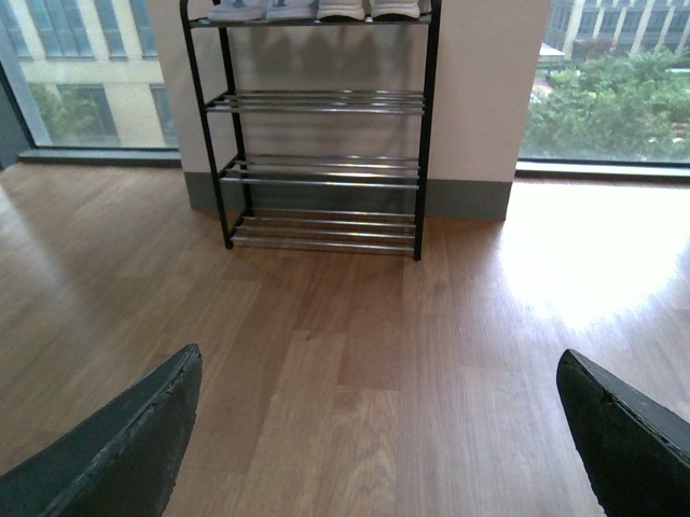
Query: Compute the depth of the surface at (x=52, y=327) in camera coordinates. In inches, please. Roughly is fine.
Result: 35in
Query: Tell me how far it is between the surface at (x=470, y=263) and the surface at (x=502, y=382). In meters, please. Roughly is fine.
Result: 0.38m
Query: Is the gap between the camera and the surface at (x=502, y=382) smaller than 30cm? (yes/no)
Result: no
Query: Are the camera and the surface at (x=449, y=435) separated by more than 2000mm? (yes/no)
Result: no
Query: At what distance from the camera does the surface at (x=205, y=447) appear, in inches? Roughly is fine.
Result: 26in
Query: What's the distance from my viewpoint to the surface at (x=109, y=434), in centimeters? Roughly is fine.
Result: 7cm
